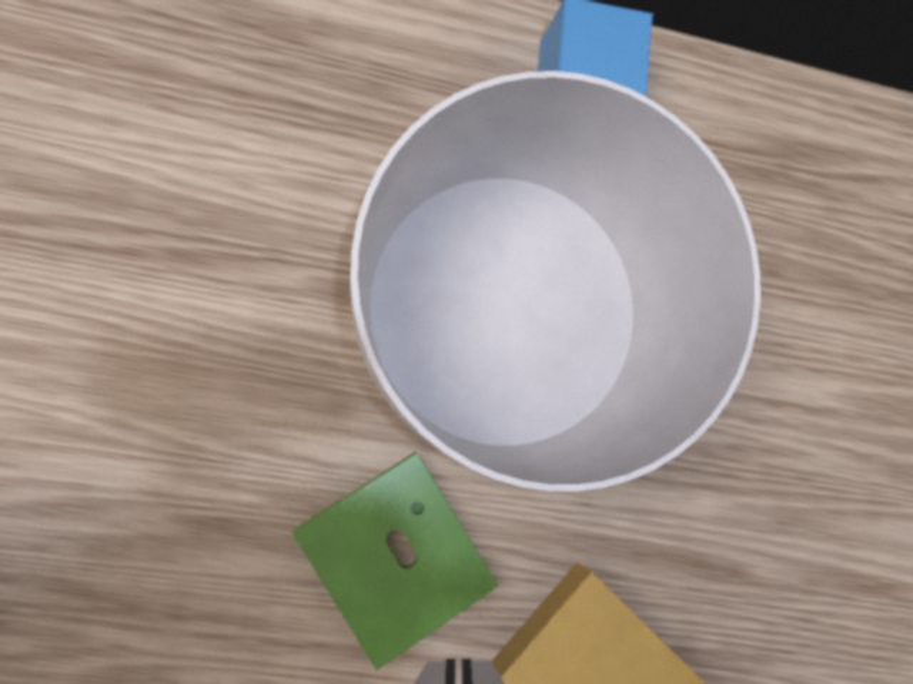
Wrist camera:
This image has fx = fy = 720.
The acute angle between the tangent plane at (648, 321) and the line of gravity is 12°.
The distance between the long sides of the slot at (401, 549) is 1.0 centimeters.
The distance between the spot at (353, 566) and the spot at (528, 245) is 18.2 centimeters.
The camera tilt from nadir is 11°.
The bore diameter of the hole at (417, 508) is 0.7 centimeters.
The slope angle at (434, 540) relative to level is 0°.
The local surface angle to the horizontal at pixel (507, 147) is 82°.
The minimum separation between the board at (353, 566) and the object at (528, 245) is 1.2 centimeters.
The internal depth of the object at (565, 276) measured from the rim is 9.8 centimeters.
